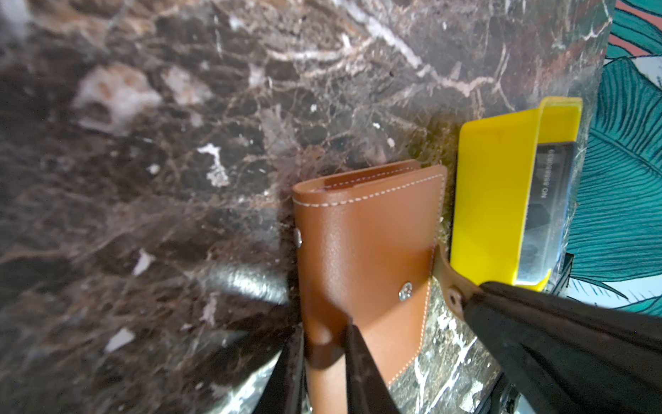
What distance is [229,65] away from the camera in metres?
0.067

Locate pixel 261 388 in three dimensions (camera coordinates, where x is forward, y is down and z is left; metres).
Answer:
(0.095, 0.067, 0.028)

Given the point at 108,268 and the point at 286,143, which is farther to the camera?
the point at 286,143

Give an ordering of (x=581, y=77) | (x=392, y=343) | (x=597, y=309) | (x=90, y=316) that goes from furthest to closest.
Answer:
(x=581, y=77) → (x=392, y=343) → (x=597, y=309) → (x=90, y=316)

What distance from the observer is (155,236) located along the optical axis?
0.211 ft

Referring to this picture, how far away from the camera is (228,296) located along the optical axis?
8.0 centimetres

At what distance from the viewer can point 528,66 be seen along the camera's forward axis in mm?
205

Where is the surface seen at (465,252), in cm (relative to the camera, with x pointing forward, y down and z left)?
(16.1, 2.8, -8.8)

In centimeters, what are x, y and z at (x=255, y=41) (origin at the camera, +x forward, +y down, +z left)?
(7.0, -4.7, 2.3)

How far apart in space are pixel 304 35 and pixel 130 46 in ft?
0.164

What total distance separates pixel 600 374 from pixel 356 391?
67 millimetres

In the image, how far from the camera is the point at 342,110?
0.311 feet

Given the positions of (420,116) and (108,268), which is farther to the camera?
(420,116)

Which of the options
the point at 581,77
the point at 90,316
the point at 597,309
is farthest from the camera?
the point at 581,77

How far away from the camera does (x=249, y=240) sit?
8.1cm

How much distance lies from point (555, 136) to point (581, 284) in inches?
23.21

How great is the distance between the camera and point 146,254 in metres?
0.064

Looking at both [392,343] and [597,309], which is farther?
[392,343]

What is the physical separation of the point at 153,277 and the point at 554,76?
0.366m

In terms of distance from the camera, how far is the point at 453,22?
0.424 ft

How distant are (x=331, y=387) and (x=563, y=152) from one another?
17.7cm

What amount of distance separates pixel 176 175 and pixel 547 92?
33.6 centimetres

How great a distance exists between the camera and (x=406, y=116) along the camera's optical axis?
11.9 cm
